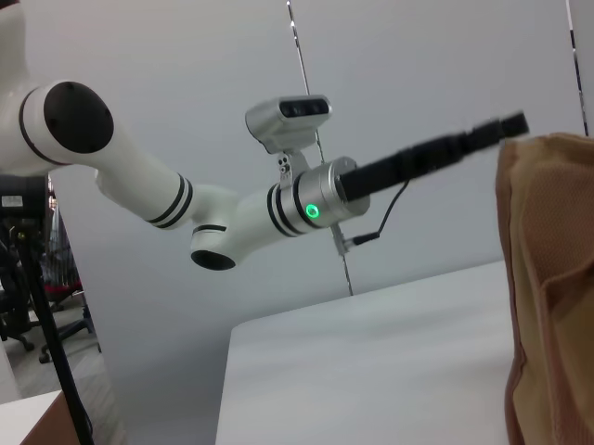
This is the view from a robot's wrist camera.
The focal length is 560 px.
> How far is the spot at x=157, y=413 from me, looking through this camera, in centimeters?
around 89.9 centimeters
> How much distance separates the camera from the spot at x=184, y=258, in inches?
around 34.0 inches
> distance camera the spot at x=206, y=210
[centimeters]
around 58.7 centimeters
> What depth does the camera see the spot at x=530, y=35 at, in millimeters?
around 831 millimeters
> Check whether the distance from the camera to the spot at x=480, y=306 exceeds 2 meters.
no
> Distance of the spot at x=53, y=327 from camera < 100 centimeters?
no
